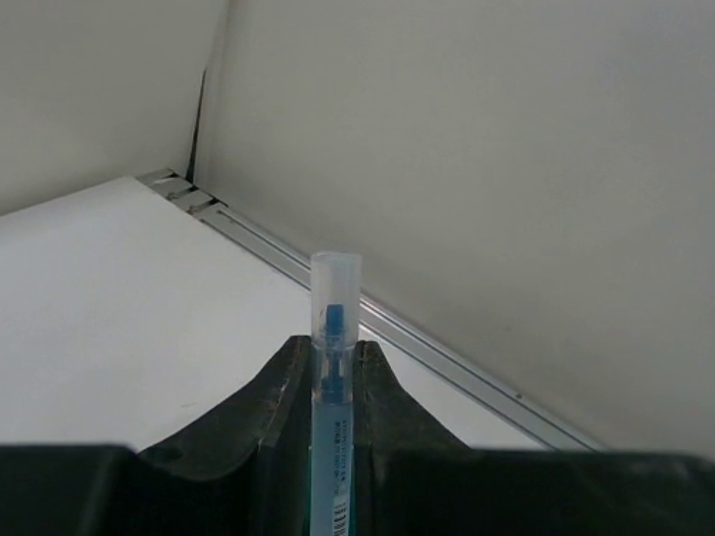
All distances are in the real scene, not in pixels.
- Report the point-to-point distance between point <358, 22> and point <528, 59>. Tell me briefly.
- Straight line: 0.160 m.
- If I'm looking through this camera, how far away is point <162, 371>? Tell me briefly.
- The depth is 0.398 m.
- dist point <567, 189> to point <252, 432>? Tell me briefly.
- Around 0.478 m, point to point.
